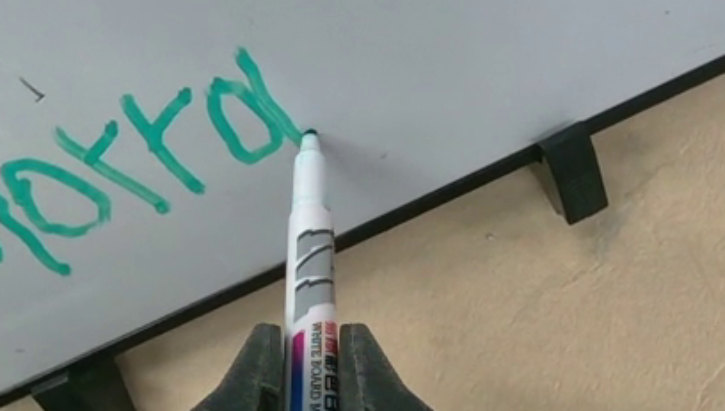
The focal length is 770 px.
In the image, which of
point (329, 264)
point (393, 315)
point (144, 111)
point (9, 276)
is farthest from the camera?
point (393, 315)

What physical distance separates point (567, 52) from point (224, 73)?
3.30 inches

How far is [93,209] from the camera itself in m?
0.195

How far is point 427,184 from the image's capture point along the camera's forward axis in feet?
0.694

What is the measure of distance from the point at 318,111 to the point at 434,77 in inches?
1.15

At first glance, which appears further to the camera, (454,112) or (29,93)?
(454,112)

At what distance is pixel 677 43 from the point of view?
201mm

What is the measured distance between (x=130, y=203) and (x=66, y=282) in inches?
1.28

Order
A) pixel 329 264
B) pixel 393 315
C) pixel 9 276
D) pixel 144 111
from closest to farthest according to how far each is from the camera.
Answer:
1. pixel 329 264
2. pixel 144 111
3. pixel 9 276
4. pixel 393 315

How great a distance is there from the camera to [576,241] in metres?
0.240

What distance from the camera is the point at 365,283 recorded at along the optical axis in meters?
0.245

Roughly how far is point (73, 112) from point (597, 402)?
0.167m

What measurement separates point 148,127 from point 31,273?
0.057 meters

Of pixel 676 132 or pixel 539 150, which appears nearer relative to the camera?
pixel 539 150

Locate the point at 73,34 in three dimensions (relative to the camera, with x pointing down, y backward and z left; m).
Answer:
(-0.037, -0.167, 0.063)

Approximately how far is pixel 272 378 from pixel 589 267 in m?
0.151

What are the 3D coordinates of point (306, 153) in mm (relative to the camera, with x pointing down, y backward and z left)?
(-12, -191, 14)

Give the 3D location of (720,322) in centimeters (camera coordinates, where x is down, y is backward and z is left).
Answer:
(3.5, -23.0, -10.5)

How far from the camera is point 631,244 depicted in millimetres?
238

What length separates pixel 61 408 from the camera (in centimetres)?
22.4

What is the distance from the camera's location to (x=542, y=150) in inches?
8.35

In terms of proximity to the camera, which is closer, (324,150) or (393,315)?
(324,150)

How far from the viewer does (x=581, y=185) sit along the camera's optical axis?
22.1 centimetres
